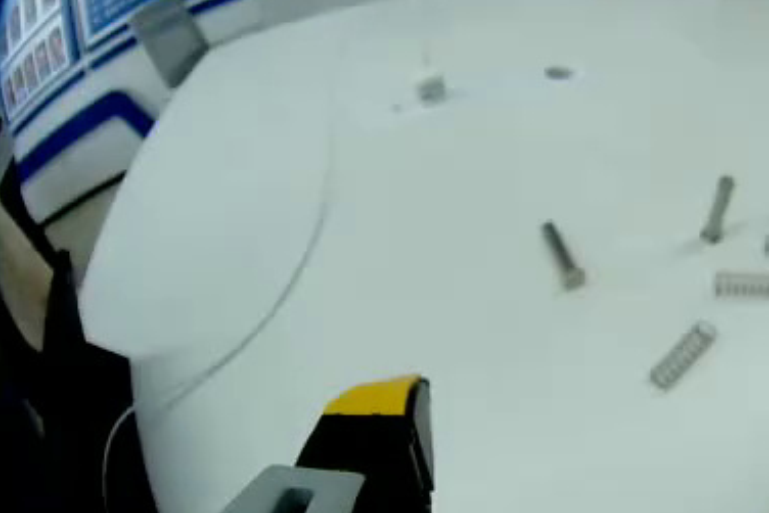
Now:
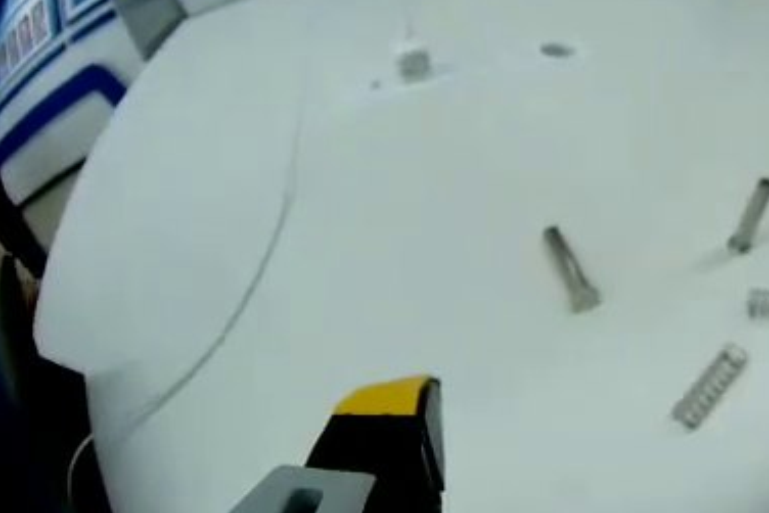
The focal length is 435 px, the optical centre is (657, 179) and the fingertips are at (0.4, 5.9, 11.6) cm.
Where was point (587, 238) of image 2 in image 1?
[577, 230]
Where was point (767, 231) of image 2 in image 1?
[737, 224]
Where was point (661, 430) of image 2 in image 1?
[637, 391]
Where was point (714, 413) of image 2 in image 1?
[685, 378]
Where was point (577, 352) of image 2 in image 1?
[565, 326]
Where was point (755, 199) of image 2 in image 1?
[720, 195]
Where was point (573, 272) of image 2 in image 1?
[565, 259]
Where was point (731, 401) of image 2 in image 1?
[701, 368]
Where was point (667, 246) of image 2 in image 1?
[647, 237]
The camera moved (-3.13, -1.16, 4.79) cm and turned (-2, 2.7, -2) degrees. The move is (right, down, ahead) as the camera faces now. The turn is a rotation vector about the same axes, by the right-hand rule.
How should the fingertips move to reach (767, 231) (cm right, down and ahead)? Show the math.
Match in image 1: (737, 224)
Lens distortion: small
Without the rotation = (737, 224) rotated by (2, -2.7, 2) degrees = (714, 211)
Parallax in x = 714 - 767 = -53 px
Pixels from centre = 714 - 657 = 57 px
Depth = (focal length * move right - pixels from centre * move ahead) / parallax = (435 * (-3.13) - 57 * 4.79) / (-53) = (-1361.55 - 273.03) / (-53) = -1634.58 / (-53) = 30.8 cm
Right of the camera ~ 8.0 cm
Down from the camera ~ 3.8 cm
From the fingertips = (right, down, depth) - fingertips = (8.0, 3.8, 30.8) - (0.4, 5.9, 11.6) = (7.6, -2.1, 19.2) cm
Between the fingers? no
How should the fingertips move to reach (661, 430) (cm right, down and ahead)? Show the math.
Match in image 1: (637, 391)
Lens distortion: too large to triangulate
Depth ~ 19.0 cm
Right of the camera ~ 0.2 cm
Down from the camera ~ 12.4 cm
From the fingertips = (right, down, depth) - fingertips = (0.2, 12.4, 19.0) - (0.4, 5.9, 11.6) = (-0.2, 6.5, 7.4) cm
Between the fingers? no
